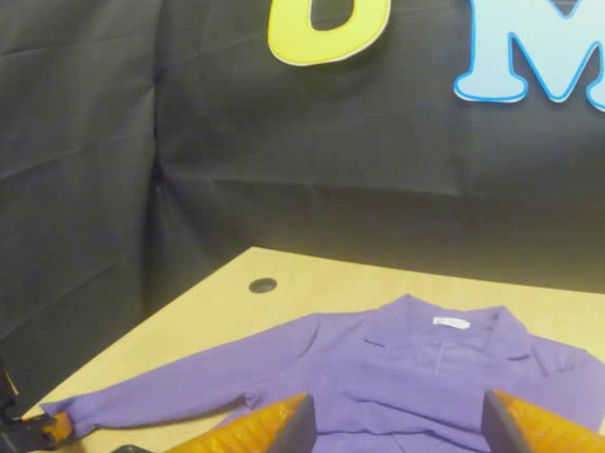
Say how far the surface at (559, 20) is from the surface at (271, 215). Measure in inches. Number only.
27.0
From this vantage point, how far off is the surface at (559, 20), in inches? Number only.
12.1
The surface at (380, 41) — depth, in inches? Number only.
19.5
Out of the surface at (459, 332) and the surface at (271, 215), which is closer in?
surface at (459, 332)
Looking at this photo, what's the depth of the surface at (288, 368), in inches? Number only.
15.9
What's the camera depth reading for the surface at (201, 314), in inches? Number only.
22.2
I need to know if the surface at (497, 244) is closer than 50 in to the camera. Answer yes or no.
Yes
